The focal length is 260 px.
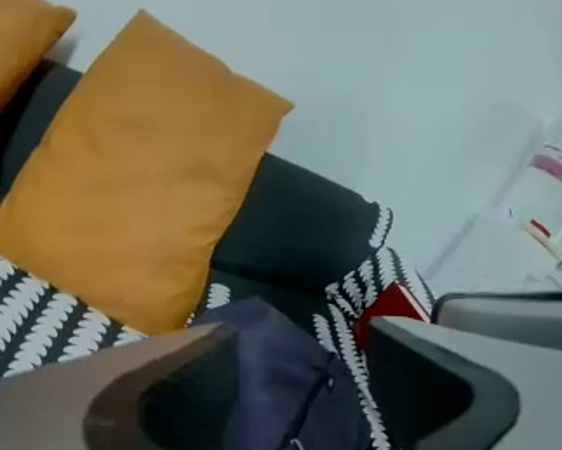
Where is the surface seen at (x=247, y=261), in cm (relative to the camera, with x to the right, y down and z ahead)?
(-8.5, 9.4, 67.3)

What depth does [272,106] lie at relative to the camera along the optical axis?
0.48 metres

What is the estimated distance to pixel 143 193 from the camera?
1.228 feet

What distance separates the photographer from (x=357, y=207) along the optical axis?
0.73m

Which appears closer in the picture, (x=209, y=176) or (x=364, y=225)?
(x=209, y=176)

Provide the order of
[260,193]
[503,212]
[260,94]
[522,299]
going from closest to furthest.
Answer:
[522,299], [260,94], [260,193], [503,212]

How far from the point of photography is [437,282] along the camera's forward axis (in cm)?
96.5

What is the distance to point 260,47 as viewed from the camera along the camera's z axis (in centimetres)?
51.2

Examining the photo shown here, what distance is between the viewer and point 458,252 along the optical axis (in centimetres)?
91.5

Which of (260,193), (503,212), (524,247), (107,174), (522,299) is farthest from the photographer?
(503,212)

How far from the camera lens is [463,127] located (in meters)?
0.70

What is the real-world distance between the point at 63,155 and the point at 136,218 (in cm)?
15.5

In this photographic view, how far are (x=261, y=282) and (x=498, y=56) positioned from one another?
3.358 ft

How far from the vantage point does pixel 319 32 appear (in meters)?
0.51

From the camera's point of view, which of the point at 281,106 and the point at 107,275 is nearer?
the point at 107,275

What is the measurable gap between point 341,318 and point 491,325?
66.5cm

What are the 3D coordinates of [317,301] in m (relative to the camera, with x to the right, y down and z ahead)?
(0.103, 0.221, 0.742)

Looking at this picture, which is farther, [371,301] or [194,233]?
[371,301]

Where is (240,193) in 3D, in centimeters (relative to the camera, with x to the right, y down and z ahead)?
(-7.0, -5.4, 45.4)

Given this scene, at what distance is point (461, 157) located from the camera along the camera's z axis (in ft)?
2.49

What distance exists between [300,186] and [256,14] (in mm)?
423

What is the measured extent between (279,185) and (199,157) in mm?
262

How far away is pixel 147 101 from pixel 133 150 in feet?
0.28
